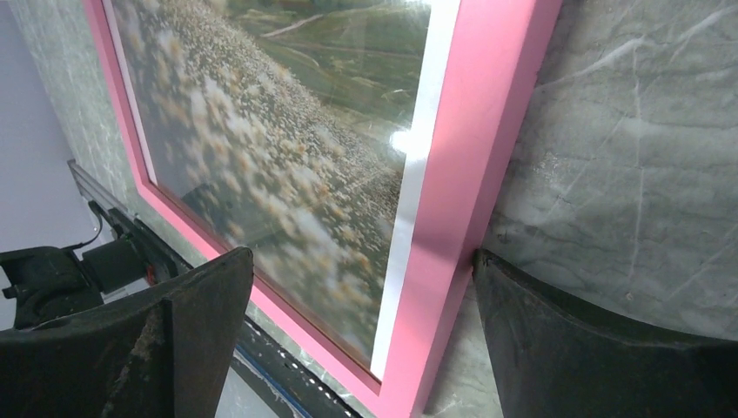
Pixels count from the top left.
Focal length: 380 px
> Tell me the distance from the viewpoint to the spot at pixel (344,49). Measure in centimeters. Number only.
15.2
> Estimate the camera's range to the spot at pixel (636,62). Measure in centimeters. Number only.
9.6
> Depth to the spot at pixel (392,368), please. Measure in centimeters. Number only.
20.0
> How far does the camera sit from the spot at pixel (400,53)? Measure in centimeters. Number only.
13.5
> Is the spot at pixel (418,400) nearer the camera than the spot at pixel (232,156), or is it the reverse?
spot at pixel (418,400)
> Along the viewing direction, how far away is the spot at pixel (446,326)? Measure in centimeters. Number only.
16.9
